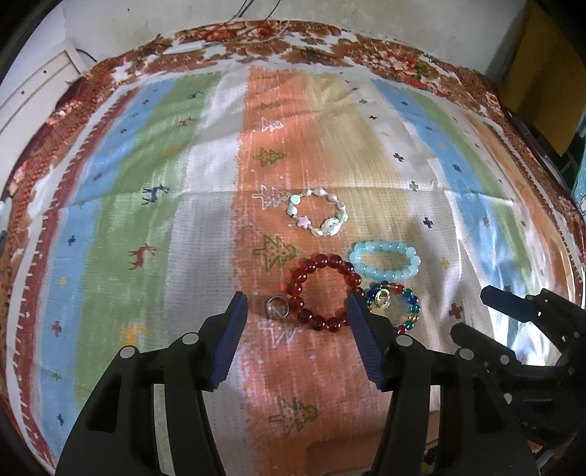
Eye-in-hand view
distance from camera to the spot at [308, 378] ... 161 millimetres
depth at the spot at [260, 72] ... 401 millimetres
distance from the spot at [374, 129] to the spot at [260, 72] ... 297 millimetres
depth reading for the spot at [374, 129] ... 331 millimetres
